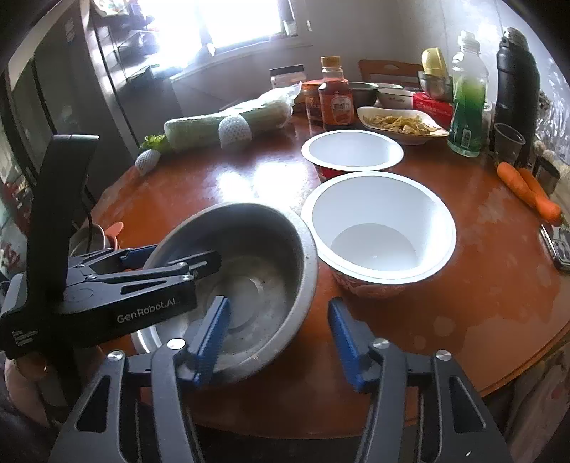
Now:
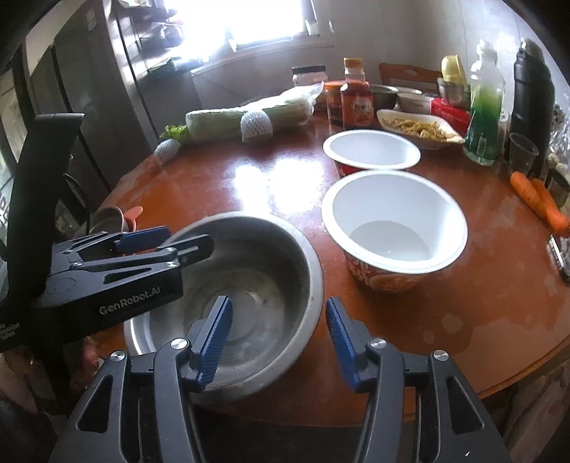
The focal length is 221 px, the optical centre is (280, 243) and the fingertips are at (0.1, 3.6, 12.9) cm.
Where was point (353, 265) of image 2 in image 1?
[337, 275]
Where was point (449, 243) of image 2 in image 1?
[436, 248]
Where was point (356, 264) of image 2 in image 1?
[339, 275]
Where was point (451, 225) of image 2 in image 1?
[438, 225]
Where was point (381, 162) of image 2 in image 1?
[362, 163]
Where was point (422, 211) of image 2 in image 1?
[408, 211]
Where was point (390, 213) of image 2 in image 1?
[374, 215]
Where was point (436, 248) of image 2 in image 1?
[424, 251]
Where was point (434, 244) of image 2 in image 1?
[421, 247]
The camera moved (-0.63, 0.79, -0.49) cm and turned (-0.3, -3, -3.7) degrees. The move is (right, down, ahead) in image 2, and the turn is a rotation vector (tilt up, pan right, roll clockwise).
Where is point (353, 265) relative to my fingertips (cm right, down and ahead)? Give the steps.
Match in image 1: (337, 275)
Lens distortion: small
With the camera's turn undone = (337, 275) rotated by (0.3, 3, 3.7) degrees = (347, 278)
Disparity in y = 278 - 265 = 13 px
Pixels from centre = 278 - 243 = 35 px
Depth = (focal length * move down - pixels from centre * move ahead) / disparity = (221 * 0.79 - 35 * (-0.49)) / 13 = (174.59 - (-17.15)) / 13 = 191.74 / 13 = 14.7 cm
Right of the camera ≈ 5.1 cm
Down from the camera ≈ 1.5 cm
From the fingertips = (right, down, depth) - fingertips = (5.1, 1.5, 14.7) - (0.1, 3.6, 12.9) = (5.0, -2.1, 1.8) cm
If I closed now, would that point be between the fingertips? no
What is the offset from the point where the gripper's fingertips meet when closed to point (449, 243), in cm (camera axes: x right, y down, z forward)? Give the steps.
Match in image 1: (436, 248)
Lens distortion: too large to triangulate
Estimated depth ≈ 12.5 cm
Right of the camera ≈ 12.1 cm
Down from the camera ≈ 0.0 cm
From the fingertips = (right, down, depth) - fingertips = (12.1, 0.0, 12.5) - (0.1, 3.6, 12.9) = (12.0, -3.6, -0.4) cm
If I closed now, would that point be between the fingertips? no
